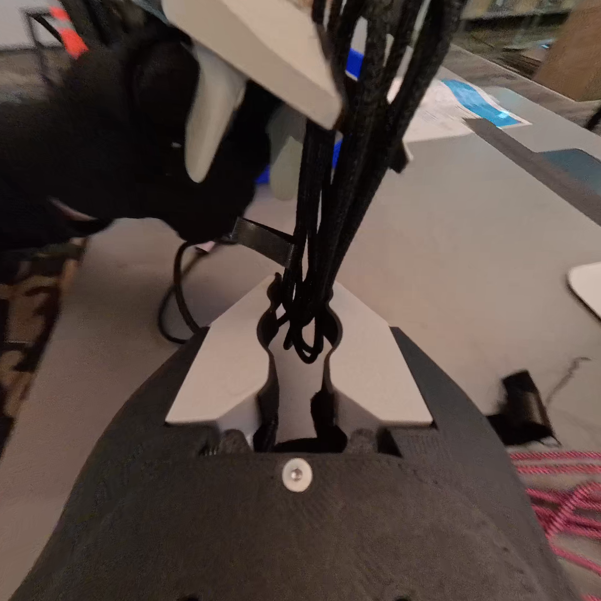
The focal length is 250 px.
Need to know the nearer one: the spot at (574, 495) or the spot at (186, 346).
spot at (186, 346)

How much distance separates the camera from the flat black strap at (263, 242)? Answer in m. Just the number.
0.12

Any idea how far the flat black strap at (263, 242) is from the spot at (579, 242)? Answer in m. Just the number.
0.36

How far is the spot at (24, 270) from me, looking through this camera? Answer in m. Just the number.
0.29

